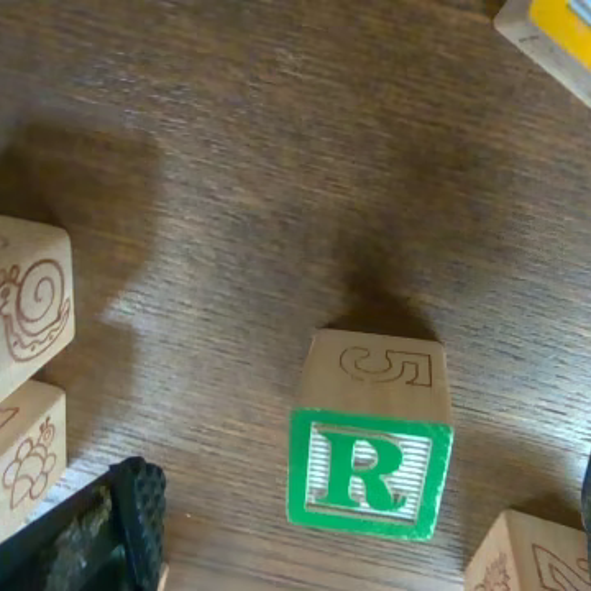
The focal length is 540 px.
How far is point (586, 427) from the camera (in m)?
0.129
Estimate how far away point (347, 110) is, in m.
0.104
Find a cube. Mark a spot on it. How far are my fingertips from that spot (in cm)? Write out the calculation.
Where the fingertips would meet: at (349, 485), depth ≈ 9.5 cm
Cube: at (371, 434), depth ≈ 9.8 cm
Ahead = object depth − fingertip depth = 9.8 − 9.5 = 0.3 cm
Right of the fingertips ≈ 0.4 cm
Down from the fingertips ≈ -0.9 cm
Distance = √(ahead² + right² + down²) = √(0.3² + 0.4² + (-0.9)²) = 1.0 cm
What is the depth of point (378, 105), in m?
0.103
